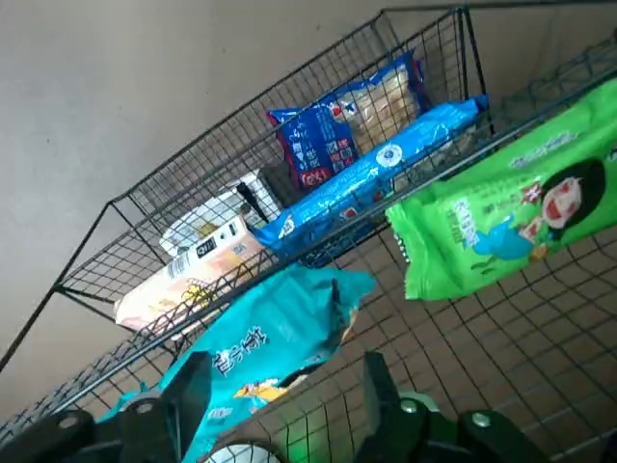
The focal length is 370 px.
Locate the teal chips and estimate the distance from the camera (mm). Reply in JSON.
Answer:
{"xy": [274, 332], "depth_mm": 148}

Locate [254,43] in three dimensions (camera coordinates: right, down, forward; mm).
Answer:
(-69, -239, 468)

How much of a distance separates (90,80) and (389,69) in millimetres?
378

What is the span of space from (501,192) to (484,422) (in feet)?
0.268

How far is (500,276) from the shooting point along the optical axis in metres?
0.158

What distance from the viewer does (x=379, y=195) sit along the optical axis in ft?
1.053

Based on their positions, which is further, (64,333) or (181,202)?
(64,333)

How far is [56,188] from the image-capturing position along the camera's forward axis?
0.515 metres

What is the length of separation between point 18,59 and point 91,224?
0.221 metres

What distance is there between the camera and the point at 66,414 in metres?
0.098

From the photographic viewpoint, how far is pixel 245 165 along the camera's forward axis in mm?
508

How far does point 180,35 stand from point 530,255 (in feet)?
1.557

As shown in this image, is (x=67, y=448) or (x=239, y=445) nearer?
(x=67, y=448)

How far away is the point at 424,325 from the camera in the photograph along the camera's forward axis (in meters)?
0.587

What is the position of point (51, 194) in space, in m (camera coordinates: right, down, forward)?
(-0.360, -0.054, 0.517)

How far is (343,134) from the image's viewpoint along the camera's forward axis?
0.449 meters

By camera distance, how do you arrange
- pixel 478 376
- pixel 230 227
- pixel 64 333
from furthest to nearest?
1. pixel 478 376
2. pixel 64 333
3. pixel 230 227

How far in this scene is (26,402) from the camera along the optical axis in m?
0.618
